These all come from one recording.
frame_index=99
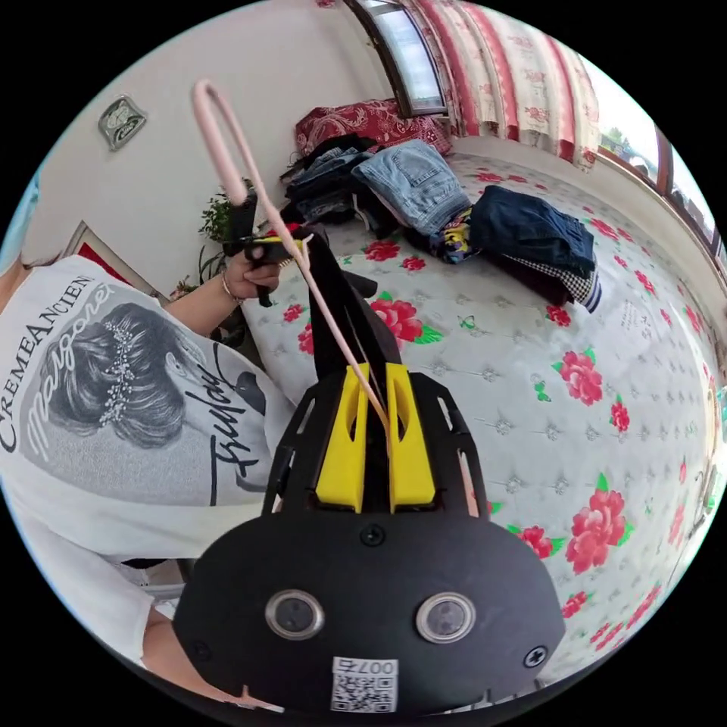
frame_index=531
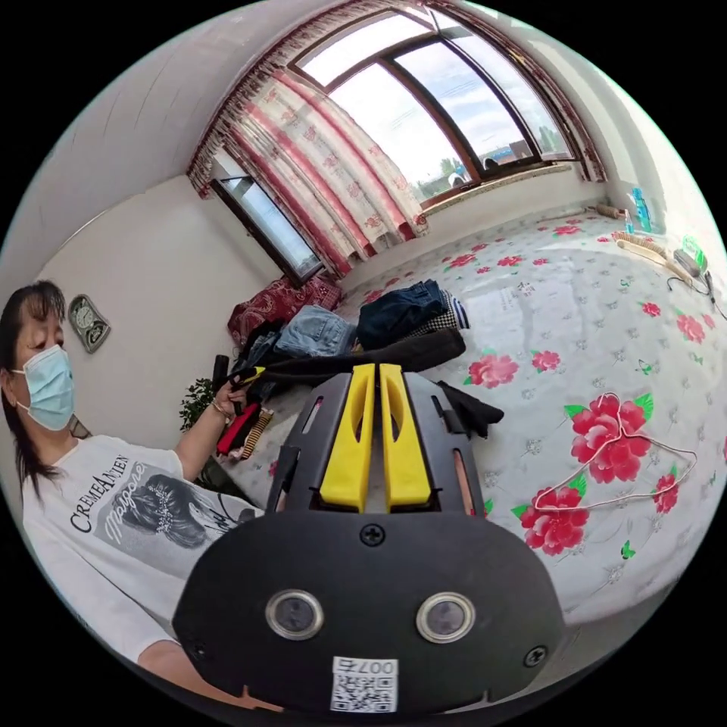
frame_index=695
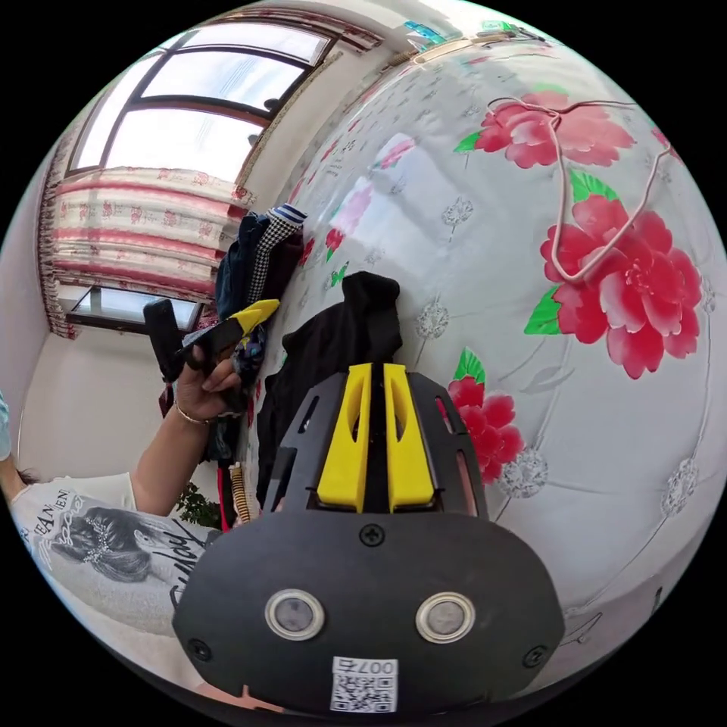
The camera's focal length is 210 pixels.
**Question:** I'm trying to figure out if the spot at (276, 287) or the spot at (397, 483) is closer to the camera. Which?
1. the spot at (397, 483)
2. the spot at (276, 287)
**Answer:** 1. the spot at (397, 483)

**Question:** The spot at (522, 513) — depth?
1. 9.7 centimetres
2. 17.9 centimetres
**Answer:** 1. 9.7 centimetres

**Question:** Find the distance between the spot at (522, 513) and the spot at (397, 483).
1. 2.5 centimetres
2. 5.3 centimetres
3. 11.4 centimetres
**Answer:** 3. 11.4 centimetres

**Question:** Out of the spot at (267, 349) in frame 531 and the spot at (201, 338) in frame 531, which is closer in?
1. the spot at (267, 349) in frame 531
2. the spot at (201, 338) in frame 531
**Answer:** 1. the spot at (267, 349) in frame 531

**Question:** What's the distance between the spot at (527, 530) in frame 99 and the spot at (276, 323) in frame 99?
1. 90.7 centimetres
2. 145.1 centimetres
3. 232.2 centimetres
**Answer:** 1. 90.7 centimetres

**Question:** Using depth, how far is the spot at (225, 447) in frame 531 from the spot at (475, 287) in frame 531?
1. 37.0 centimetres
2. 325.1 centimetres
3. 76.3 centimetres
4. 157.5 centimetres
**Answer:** 4. 157.5 centimetres

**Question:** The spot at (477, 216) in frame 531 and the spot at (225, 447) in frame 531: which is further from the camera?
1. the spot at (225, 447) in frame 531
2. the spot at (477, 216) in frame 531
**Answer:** 2. the spot at (477, 216) in frame 531

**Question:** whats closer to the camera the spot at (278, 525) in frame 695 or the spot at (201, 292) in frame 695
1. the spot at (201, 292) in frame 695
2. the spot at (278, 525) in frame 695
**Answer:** 2. the spot at (278, 525) in frame 695

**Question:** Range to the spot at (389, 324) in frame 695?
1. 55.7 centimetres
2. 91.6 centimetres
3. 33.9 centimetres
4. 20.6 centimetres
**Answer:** 4. 20.6 centimetres

